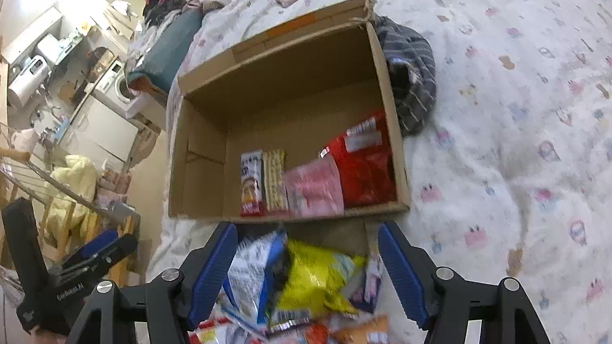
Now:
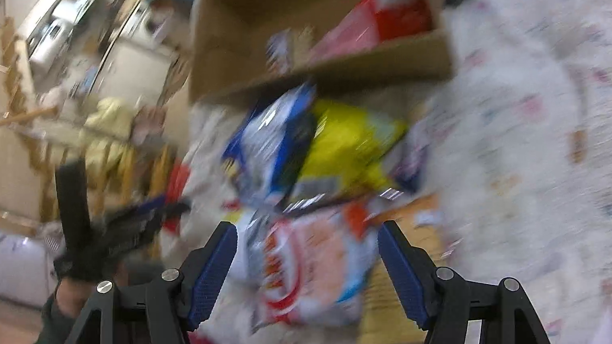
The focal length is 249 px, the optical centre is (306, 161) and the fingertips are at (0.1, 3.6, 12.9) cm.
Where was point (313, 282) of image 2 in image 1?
out of view
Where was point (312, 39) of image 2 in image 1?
[283, 165]
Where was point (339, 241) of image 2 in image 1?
out of view
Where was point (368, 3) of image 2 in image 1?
[338, 143]
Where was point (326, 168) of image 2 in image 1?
[297, 300]
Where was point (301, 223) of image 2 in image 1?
[275, 342]
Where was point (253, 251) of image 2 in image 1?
out of view
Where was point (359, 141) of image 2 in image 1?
[326, 277]
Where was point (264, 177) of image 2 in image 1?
[251, 311]
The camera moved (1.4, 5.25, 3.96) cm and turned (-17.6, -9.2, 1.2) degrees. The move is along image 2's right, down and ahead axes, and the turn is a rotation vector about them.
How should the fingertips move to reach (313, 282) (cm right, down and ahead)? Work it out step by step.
In image 1: out of view, so can't triangulate
Depth ≈ 14.8 cm
Right of the camera ≈ 0.4 cm
Down from the camera ≈ 7.9 cm
Offset = (right, down, depth) - fingertips = (0.4, 7.9, 14.8) - (0.1, 3.6, 12.9) = (0.3, 4.3, 1.9) cm
Between the fingers? no
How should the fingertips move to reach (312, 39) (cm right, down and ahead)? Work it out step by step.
In image 1: (283, 165)
Lens distortion: too large to triangulate
Depth ≈ 28.0 cm
Right of the camera ≈ 0.7 cm
Down from the camera ≈ -15.0 cm
Offset = (right, down, depth) - fingertips = (0.7, -15.0, 28.0) - (0.1, 3.6, 12.9) = (0.6, -18.6, 15.1) cm
Between the fingers? no
